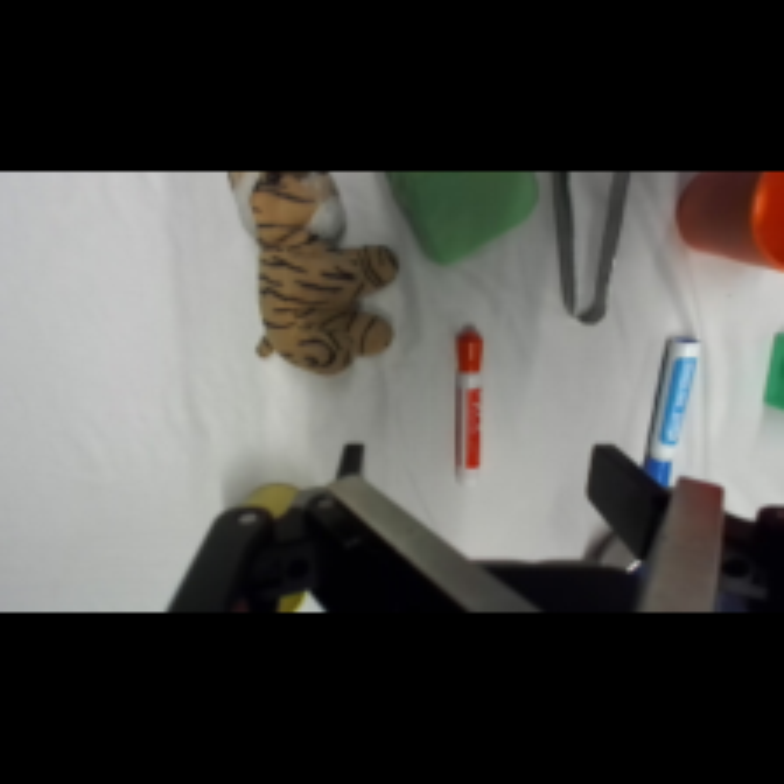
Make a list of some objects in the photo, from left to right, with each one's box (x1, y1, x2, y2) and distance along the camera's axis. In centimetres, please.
- tiger plush toy: [231, 172, 399, 374]; 24.5 cm
- green plastic container: [388, 172, 539, 266]; 26.3 cm
- red marker: [458, 329, 483, 486]; 30.9 cm
- metal tongs: [553, 172, 630, 326]; 29.2 cm
- blue marker: [644, 340, 700, 486]; 30.8 cm
- orange cup: [679, 172, 784, 273]; 23.5 cm

